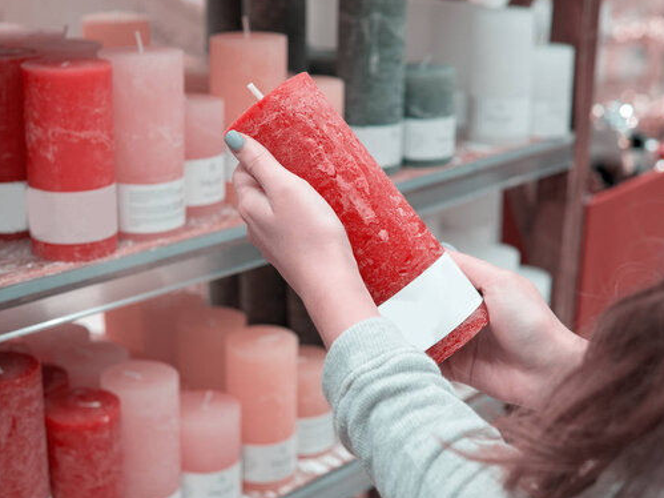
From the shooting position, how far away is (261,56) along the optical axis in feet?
3.37

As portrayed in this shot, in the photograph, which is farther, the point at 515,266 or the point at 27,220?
the point at 515,266

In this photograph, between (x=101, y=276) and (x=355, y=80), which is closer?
(x=101, y=276)

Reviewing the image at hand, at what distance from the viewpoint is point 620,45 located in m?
2.65

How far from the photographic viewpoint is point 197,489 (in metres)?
1.10

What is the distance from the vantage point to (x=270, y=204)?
731mm

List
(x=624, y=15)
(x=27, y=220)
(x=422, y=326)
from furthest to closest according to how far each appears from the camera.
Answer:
(x=624, y=15) > (x=27, y=220) > (x=422, y=326)

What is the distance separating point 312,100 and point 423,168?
0.49 meters

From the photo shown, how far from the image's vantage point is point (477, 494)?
0.65 meters

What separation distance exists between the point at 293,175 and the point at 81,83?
0.84 ft

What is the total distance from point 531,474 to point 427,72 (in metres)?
0.69

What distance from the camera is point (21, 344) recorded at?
1076 millimetres

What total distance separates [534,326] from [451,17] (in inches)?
26.0

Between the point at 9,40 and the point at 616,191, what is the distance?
1.05 metres

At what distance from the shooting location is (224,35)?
3.52ft

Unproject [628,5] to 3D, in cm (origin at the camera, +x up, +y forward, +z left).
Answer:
(73, 272, -89)

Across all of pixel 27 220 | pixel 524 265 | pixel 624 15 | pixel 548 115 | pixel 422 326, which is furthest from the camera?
pixel 624 15

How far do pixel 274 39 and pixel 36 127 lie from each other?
308 millimetres

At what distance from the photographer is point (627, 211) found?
5.33ft

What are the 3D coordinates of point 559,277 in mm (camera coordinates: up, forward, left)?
(-51, 1610, -403)

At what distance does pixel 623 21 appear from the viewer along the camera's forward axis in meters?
2.63

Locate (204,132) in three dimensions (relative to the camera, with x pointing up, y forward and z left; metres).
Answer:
(0.13, 1.01, 0.14)

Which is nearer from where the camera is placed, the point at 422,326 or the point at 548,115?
the point at 422,326
